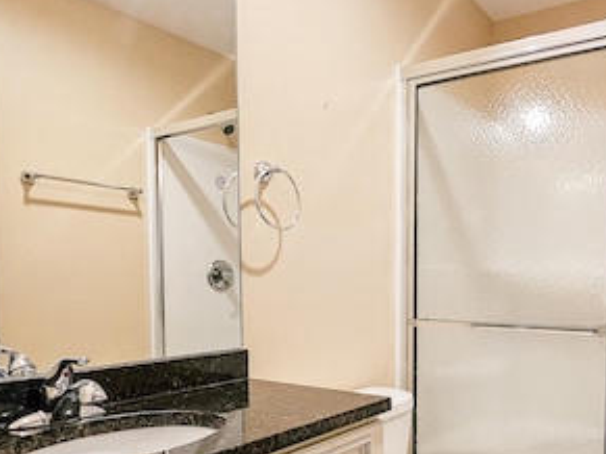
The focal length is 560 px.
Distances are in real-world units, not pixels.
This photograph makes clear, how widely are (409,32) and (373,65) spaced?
30 centimetres

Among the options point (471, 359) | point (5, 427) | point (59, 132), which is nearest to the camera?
point (5, 427)

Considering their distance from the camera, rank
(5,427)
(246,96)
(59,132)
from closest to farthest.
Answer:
(5,427) → (59,132) → (246,96)

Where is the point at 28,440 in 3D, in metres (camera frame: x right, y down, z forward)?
(-0.45, 0.37, 1.02)

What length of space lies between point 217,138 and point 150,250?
341mm

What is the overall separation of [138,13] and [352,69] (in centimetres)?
73

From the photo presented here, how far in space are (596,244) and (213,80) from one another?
4.00ft

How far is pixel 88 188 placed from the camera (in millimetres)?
1324

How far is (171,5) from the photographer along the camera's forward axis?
4.97 feet

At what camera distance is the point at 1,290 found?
1.17 m

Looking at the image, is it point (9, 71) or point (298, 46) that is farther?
point (298, 46)

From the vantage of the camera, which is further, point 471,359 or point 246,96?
point 471,359

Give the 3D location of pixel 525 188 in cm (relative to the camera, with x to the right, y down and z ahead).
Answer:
(79, -14, 190)

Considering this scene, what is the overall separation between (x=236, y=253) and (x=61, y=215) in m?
0.42

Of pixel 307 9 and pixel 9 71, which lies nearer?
pixel 9 71

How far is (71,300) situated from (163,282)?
0.20m

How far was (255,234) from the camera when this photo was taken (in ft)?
5.26

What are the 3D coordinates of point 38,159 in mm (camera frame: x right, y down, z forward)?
(-488, -115, 1253)

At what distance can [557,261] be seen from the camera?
1.77 metres

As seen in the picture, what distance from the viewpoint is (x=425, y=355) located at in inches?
79.9

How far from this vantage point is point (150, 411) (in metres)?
1.18

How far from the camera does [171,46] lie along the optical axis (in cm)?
149

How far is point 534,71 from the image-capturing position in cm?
186
